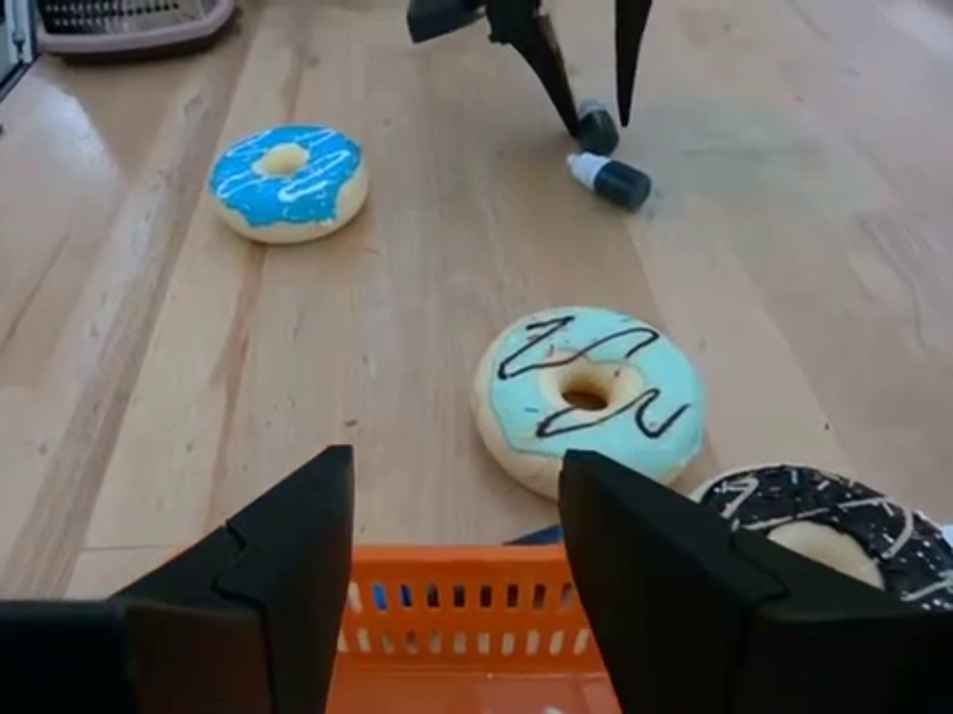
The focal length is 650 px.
Say whether the arm needs to shift left or right to align with the black-iced donut at pixel 771,496. Right.
After a 1.9 inches push forward along its pointing axis, is the end effector still shy of the dark squiggle at pixel 652,393? Yes.
right of the claw: the dark squiggle at pixel 652,393? Yes.
